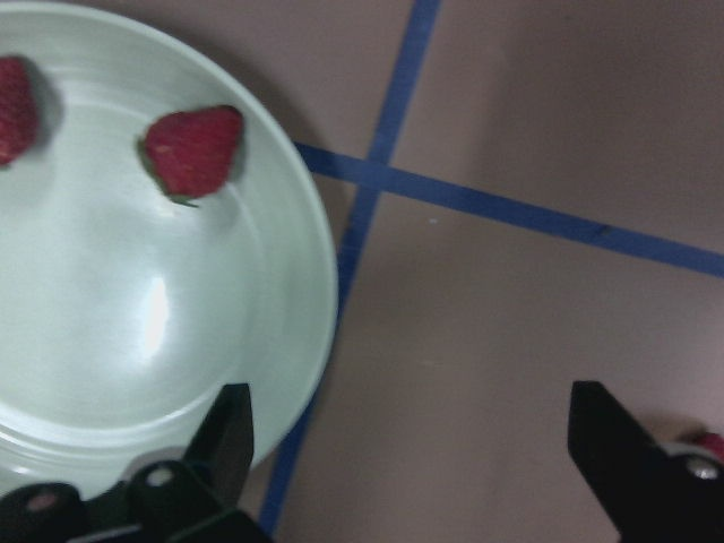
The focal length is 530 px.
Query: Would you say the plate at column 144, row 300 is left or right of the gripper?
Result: The plate at column 144, row 300 lies to the gripper's left.
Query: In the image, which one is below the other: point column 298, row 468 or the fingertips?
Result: Point column 298, row 468 appears below the fingertips in the image.
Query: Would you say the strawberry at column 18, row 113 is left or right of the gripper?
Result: The strawberry at column 18, row 113 lies to the gripper's left.
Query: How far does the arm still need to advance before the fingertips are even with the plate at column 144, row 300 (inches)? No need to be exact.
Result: The forward offset of the plate at column 144, row 300 from the gripper's fingertips along the tool axis is 2 inches.
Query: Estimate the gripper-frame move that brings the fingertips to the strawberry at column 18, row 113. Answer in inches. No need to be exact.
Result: The fingertips will meet the strawberry at column 18, row 113 after a gripper-frame move of 5 inches left, 3 inches up and 1 inch forward.
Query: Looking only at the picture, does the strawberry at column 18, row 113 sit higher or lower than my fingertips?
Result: The strawberry at column 18, row 113 is higher in the picture.
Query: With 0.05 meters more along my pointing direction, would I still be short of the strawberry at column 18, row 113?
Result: no
